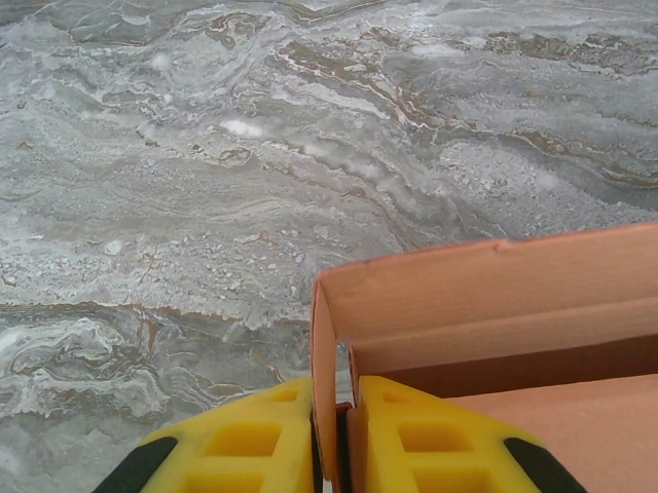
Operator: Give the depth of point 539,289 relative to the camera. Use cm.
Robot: 9.7 cm
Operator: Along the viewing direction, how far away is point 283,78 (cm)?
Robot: 30.2 cm
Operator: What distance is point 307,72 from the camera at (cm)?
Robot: 30.3 cm
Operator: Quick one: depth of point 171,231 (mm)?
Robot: 244 mm
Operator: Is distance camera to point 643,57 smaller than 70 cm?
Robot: yep
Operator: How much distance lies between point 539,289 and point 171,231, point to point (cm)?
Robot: 21.0 cm
